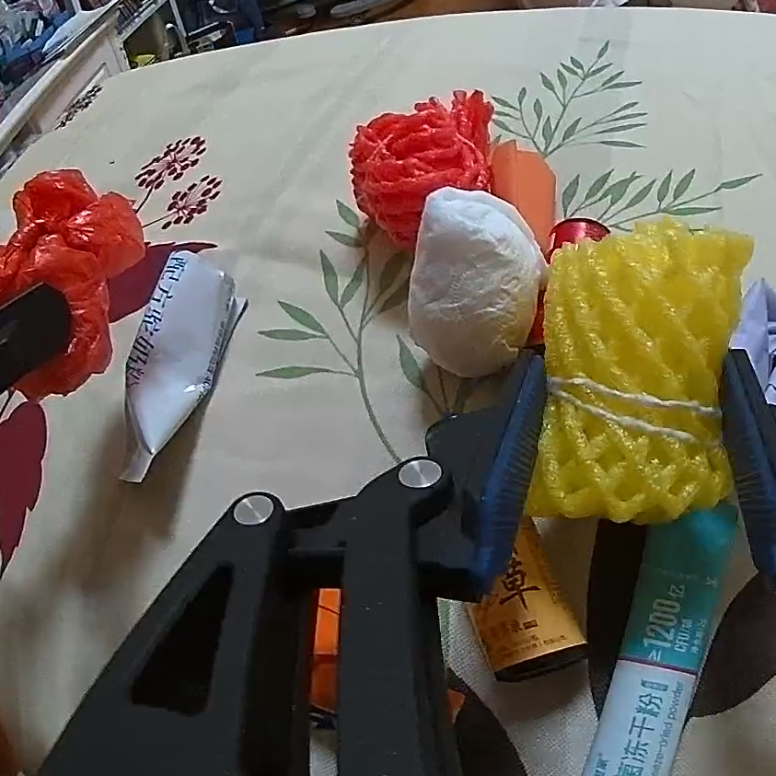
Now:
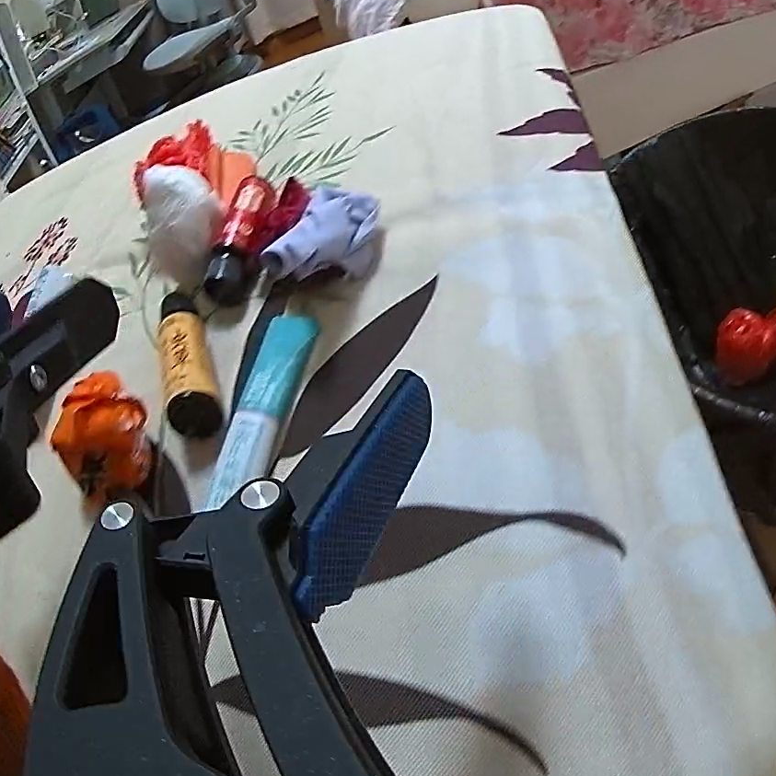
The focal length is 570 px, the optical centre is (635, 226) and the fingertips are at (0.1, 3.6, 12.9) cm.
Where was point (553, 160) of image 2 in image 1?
out of view
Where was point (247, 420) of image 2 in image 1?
[655, 681]
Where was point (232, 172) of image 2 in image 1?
[523, 183]
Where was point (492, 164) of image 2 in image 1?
out of view
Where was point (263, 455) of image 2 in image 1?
[678, 726]
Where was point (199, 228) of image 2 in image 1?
[526, 318]
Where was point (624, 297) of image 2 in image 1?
out of view
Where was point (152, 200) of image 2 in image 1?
[446, 252]
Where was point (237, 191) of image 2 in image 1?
[554, 232]
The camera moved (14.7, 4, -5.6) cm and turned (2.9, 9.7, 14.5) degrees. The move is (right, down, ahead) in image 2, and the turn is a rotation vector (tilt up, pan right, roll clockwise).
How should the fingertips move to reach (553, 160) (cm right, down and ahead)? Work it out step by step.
In image 1: out of view, so can't triangulate
Depth by eye ≈ 27.3 cm
Right of the camera = (x − centre x) × depth ÷ focal length = (553 − 635) × 27.3 ÷ 570 = -3.9 cm
Down from the camera = (y − centre y) × depth ÷ focal length = (160 − 226) × 27.3 ÷ 570 = -3.2 cm
From the fingertips = (right, down, depth) − fingertips = (-3.9, -3.2, 27.3) − (0.1, 3.6, 12.9) = (-4.0, -6.8, 14.4) cm
Between the fingers? no
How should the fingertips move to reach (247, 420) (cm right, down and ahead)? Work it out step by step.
In image 1: (655, 681)
Lens distortion: too large to triangulate
Depth by eye ≈ 15.1 cm
Right of the camera ≈ -13.1 cm
Down from the camera ≈ 6.5 cm
From the fingertips = (right, down, depth) − fingertips = (-13.1, 6.5, 15.1) − (0.1, 3.6, 12.9) = (-13.2, 2.9, 2.2) cm
Between the fingers? no
